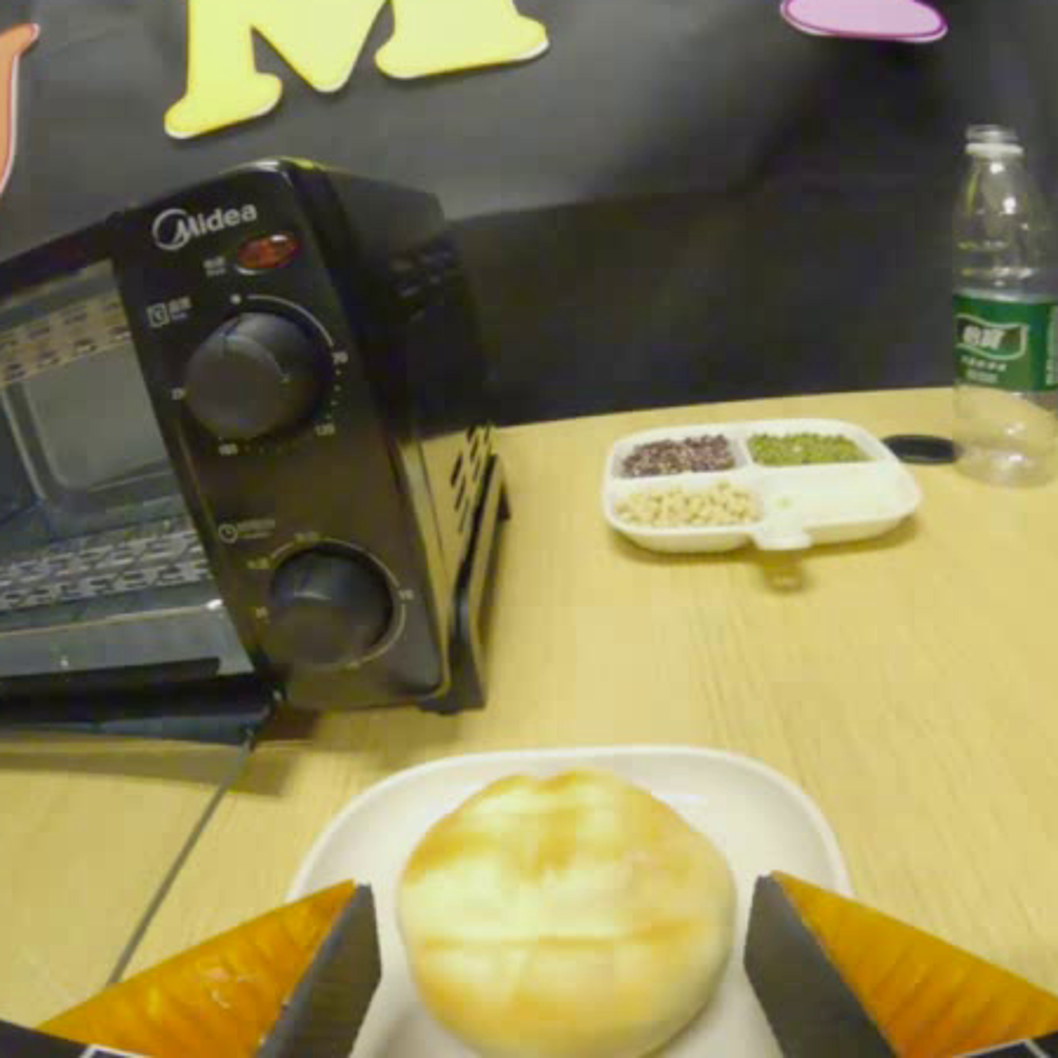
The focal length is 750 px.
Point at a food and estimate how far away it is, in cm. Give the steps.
Position in the image: (711, 501)
Opposite edges: (617, 504), (755, 504)
Size in the image = 755 - 617 = 138 px
Real size: about 7.4 cm
Depth = focal length * real size / size in the image = 750 * 7.4 / 138 = 40.2 cm
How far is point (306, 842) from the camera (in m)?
0.231
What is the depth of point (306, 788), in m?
0.255
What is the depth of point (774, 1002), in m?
0.121
